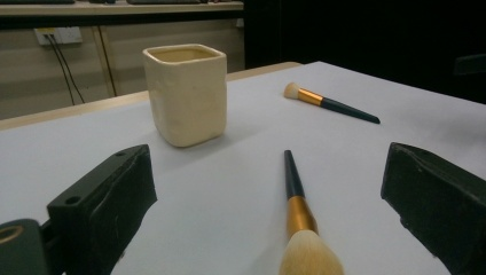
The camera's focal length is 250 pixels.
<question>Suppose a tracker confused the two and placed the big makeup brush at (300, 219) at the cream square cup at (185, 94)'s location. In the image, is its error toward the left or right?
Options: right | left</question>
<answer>left</answer>
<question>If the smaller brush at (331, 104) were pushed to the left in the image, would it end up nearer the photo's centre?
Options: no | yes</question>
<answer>yes</answer>
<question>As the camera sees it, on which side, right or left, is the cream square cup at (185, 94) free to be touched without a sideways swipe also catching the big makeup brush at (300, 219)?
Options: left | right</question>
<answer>left</answer>
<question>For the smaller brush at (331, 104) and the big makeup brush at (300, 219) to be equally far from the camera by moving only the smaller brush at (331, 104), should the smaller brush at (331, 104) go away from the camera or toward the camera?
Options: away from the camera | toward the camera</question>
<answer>toward the camera</answer>
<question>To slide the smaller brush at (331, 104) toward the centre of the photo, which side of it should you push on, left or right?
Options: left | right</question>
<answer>right</answer>
